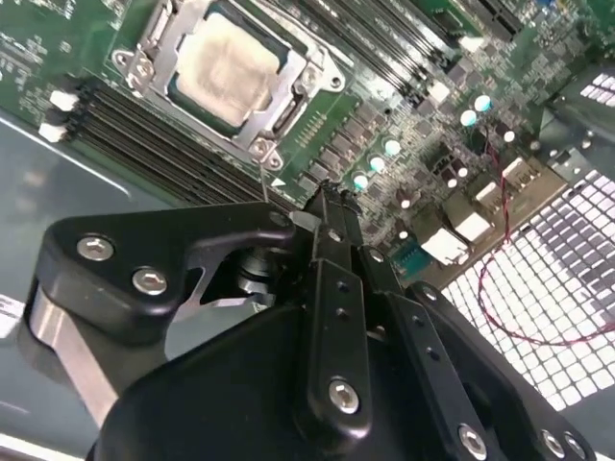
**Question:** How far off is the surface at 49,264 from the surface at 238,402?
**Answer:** Roughly 41 mm in a straight line.

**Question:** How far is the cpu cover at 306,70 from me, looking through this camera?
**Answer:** 188 mm.

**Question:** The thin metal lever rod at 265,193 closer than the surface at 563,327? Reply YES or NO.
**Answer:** NO

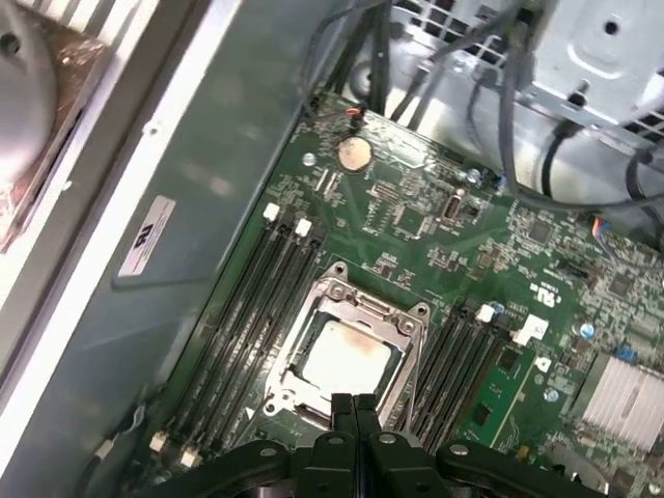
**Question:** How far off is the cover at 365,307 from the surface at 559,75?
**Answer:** Roughly 149 mm in a straight line.

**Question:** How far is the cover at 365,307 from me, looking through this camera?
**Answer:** 244 mm.

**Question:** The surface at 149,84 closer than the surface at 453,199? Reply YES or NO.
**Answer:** YES

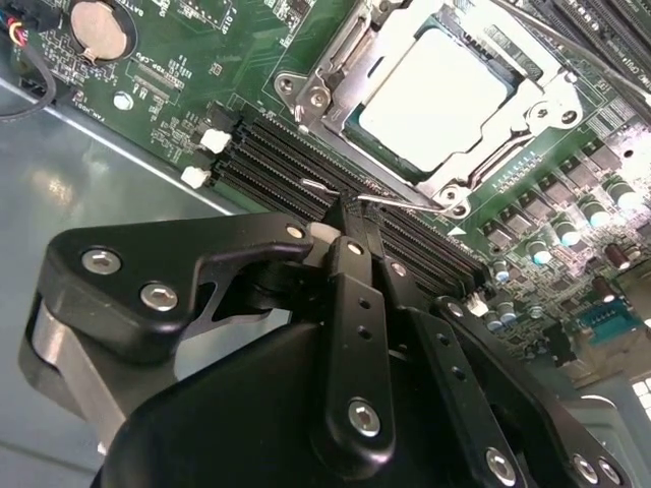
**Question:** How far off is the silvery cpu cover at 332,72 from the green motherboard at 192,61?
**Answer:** Roughly 54 mm in a straight line.

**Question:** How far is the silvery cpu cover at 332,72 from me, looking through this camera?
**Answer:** 146 mm.

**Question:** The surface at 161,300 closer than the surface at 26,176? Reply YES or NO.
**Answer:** YES

